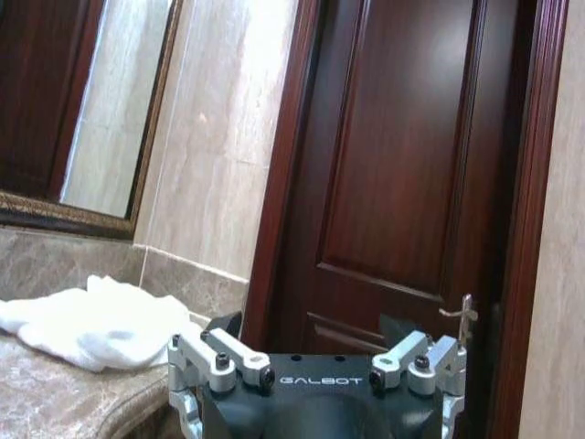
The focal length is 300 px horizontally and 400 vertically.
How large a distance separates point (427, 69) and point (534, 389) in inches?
32.60

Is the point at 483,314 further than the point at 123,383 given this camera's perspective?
Yes

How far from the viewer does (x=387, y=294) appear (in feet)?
3.33

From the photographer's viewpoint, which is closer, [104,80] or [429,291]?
[429,291]

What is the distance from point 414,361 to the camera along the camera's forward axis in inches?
5.17

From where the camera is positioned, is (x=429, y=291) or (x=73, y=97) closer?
(x=429, y=291)

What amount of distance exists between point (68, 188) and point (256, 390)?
3.983ft

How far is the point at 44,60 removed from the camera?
1.18 meters

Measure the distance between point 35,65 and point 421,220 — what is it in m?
1.55

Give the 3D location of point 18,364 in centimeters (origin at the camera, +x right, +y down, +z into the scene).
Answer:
(-42.1, 16.2, 45.7)

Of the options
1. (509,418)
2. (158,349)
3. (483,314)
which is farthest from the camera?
(483,314)

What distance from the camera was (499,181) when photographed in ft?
3.26

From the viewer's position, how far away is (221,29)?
3.554 ft

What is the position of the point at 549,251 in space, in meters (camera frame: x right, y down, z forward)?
(0.761, 0.065, 0.880)

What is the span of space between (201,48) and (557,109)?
118.2cm

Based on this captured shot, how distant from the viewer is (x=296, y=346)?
102.6 centimetres

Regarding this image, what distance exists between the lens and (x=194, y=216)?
1.01 m

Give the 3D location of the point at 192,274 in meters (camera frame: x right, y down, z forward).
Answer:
(-0.335, 0.127, 0.977)

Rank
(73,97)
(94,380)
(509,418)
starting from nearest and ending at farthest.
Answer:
1. (94,380)
2. (509,418)
3. (73,97)

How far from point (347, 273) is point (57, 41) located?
131.9 centimetres

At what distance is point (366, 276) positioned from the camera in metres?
1.03

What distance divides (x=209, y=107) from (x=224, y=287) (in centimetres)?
48.0

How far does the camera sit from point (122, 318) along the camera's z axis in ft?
1.79
